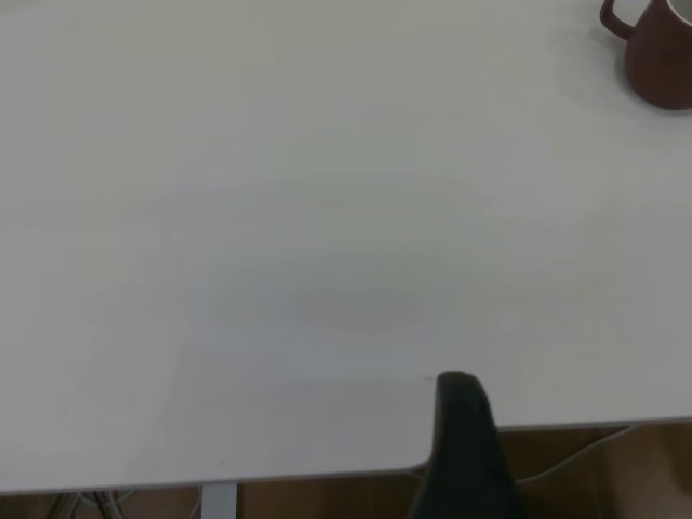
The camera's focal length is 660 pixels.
How much distance separates the camera from pixel (18, 64)?
A) 0.842 m
B) 1.184 m
C) 1.666 m
D) 0.598 m
D
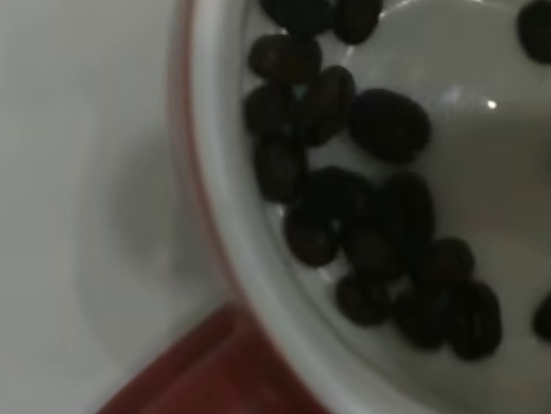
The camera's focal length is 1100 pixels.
How much distance separates the camera from pixel (501, 158)?
A) 0.291 m
B) 0.195 m
B
